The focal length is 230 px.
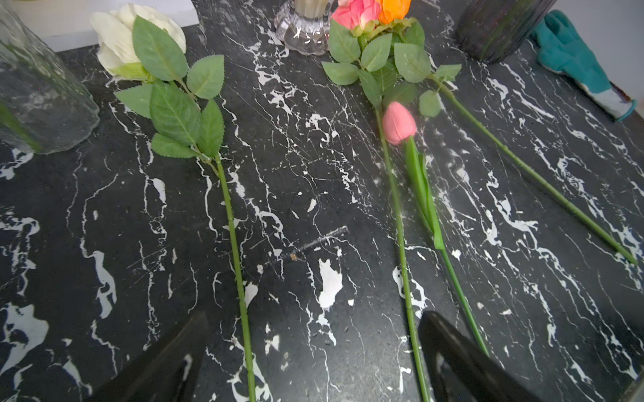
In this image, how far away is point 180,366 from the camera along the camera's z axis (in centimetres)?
7.6

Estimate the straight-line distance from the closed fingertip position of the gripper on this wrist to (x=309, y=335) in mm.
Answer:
121

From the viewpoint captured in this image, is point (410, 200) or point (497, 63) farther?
point (497, 63)

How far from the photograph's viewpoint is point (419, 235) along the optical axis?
0.249 m

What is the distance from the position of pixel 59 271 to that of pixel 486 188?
44.5 centimetres

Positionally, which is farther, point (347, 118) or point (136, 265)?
point (347, 118)

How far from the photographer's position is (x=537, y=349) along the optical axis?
229 mm

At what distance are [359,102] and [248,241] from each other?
0.713 feet

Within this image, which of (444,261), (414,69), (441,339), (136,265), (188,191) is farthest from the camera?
(414,69)

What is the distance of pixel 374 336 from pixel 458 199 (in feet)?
0.594

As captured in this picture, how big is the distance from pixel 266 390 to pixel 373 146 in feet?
0.827

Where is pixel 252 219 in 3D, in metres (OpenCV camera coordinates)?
(-0.062, 0.022, 0.224)

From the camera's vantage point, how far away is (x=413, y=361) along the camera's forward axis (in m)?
0.205

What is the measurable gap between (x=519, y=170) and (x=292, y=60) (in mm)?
341

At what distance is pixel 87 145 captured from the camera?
221 millimetres

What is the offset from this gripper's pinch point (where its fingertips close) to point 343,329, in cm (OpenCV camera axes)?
(2.5, 6.3, 10.9)

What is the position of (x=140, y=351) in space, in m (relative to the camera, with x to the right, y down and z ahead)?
(-0.135, 0.113, 0.174)

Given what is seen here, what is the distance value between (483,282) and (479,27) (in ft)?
1.181

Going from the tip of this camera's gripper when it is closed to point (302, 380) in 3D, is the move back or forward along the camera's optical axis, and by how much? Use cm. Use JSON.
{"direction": "forward", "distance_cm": 9.1}

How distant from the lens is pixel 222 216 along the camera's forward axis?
22.0 centimetres

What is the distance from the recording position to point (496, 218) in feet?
0.902

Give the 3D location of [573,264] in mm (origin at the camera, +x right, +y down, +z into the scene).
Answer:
(312, 78, 271)

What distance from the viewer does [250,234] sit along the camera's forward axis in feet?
0.717

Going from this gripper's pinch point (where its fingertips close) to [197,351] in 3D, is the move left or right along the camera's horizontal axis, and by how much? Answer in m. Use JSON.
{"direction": "left", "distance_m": 0.045}

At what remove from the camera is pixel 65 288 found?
17.9cm

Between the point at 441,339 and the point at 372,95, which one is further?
the point at 372,95

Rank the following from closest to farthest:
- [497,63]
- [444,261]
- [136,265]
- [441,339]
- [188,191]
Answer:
[441,339] → [136,265] → [188,191] → [444,261] → [497,63]
